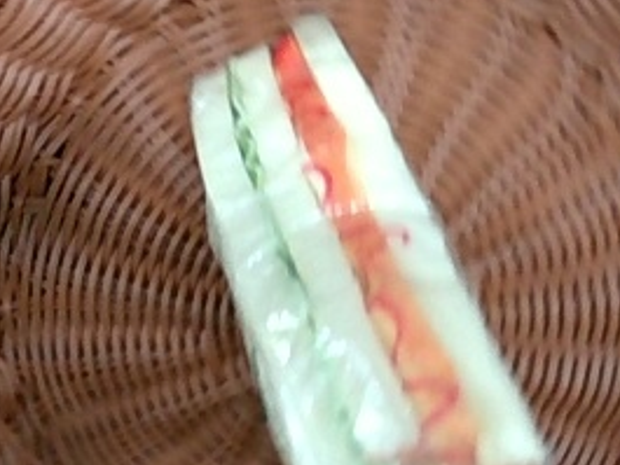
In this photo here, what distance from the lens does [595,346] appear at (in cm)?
30.3

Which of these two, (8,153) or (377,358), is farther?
(8,153)

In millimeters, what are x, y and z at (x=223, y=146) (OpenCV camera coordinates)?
(-24, -24, 251)

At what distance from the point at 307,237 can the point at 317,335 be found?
27 millimetres

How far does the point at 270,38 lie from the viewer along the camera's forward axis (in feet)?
0.915

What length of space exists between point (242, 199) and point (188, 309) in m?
0.070

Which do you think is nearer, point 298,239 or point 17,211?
point 298,239

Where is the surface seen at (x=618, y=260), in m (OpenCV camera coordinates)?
(0.096, 0.009, 0.297)

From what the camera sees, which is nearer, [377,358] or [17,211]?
[377,358]

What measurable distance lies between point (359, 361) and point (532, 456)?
0.130 feet

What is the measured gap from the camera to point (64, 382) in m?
0.297

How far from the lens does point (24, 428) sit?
0.984 ft

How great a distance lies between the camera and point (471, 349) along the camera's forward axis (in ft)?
0.644

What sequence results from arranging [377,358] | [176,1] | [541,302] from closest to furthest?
[377,358] < [176,1] < [541,302]

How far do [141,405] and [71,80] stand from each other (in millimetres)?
109

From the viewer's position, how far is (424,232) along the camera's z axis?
0.219 meters

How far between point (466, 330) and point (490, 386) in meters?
0.014

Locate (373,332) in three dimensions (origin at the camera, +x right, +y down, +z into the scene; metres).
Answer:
(0.013, 0.022, 0.201)

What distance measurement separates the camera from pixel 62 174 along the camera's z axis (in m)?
0.287

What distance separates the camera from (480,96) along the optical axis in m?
0.287

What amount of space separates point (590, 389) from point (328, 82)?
137 millimetres

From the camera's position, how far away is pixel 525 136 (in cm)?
29.0

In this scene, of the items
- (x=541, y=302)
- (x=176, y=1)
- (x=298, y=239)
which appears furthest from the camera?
(x=541, y=302)
